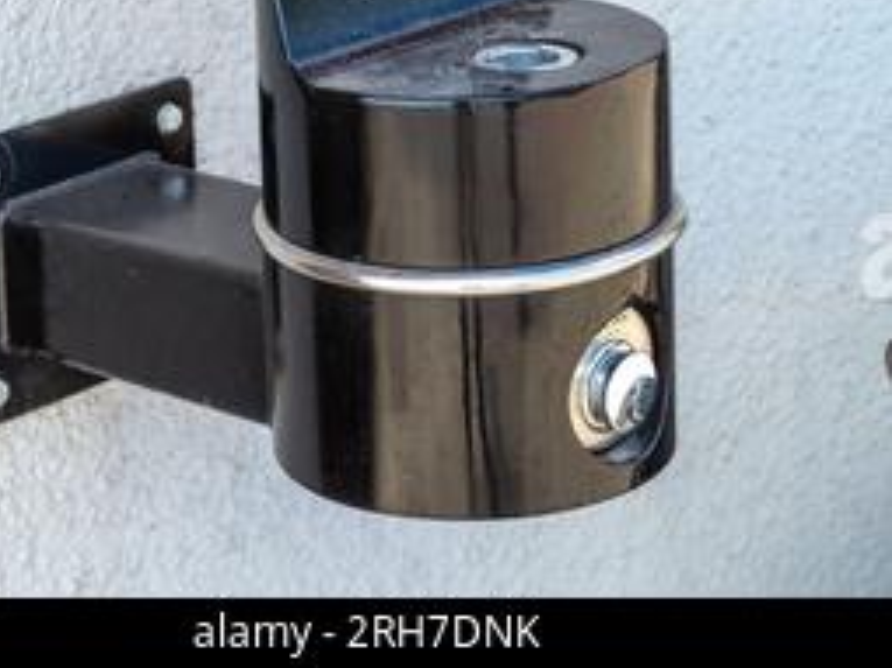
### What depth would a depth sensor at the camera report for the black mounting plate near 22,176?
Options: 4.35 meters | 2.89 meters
2.89 meters

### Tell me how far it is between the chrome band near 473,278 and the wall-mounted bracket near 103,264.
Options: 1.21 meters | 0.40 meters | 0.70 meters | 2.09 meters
0.40 meters

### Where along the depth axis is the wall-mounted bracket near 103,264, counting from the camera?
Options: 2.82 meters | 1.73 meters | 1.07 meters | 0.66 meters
2.82 meters

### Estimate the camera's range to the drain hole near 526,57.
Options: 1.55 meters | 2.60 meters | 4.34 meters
2.60 meters

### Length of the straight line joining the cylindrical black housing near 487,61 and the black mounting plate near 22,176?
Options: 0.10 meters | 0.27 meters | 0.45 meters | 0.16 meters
0.45 meters

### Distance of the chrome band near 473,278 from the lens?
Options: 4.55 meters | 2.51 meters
2.51 meters

